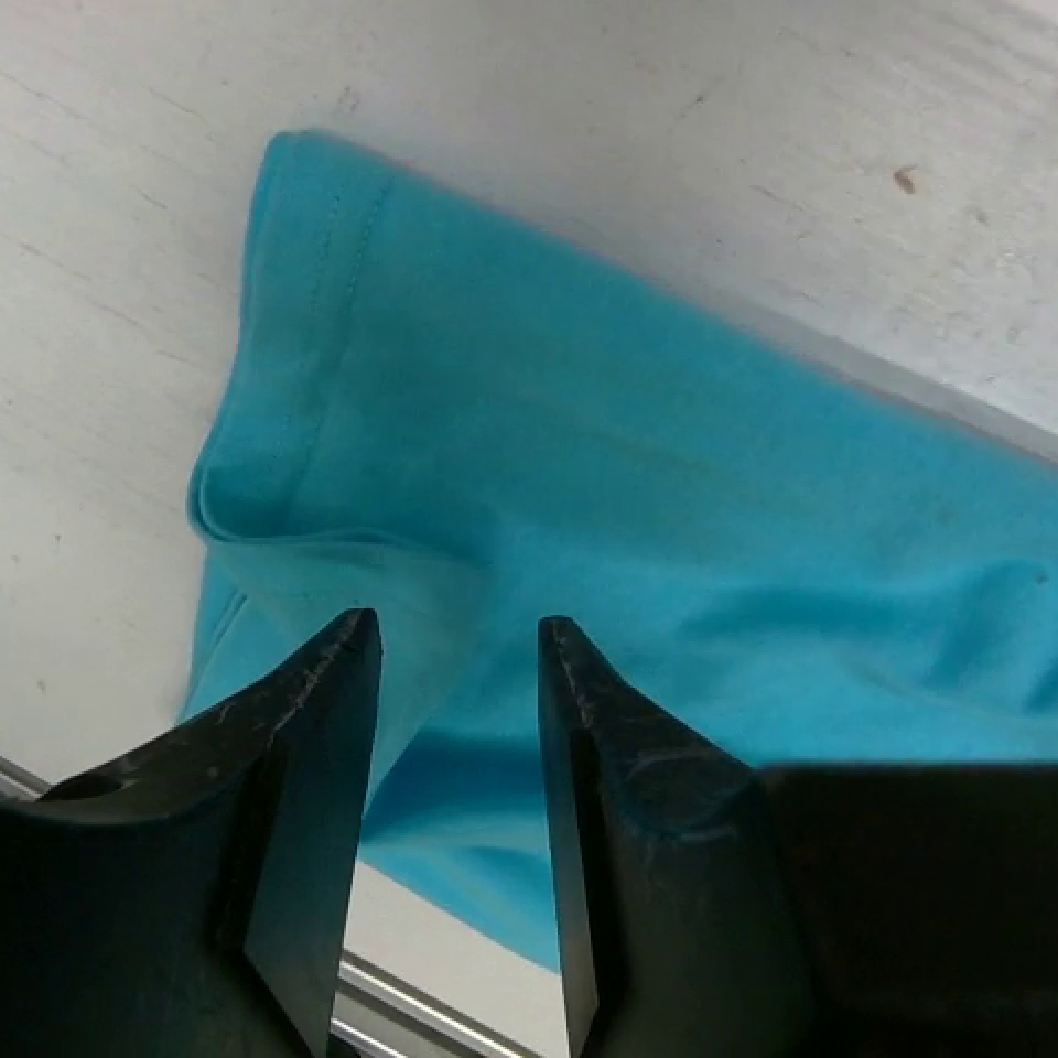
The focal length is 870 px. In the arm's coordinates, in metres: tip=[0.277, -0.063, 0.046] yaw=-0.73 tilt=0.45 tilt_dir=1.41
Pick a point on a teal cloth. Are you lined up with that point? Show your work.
Teal cloth: pixel (481, 435)
Spot straight below the gripper: (499, 549)
Offset right in the picture ≈ -0.004 m
Offset up in the picture ≈ 0.024 m
Picture right, in the arm's axes = (cos(yaw), sin(yaw)) = (cos(-0.73), sin(-0.73)) = (0.745, -0.667)
Picture up, in the arm's axes = (-sin(yaw), cos(yaw)) = (0.667, 0.745)
Move = offset right × picture right + offset up × picture up = -0.004 × (0.745, -0.667) + 0.024 × (0.667, 0.745) = (0.013, 0.021) m
New position = tip + move = (0.277, -0.063) + (0.013, 0.021) = (0.290, -0.042) m
Length of the move = √(0.013² + 0.021²) = 0.025 m
Lined up (within 0.02 m)? 0.025 ≥ 0.02, so no
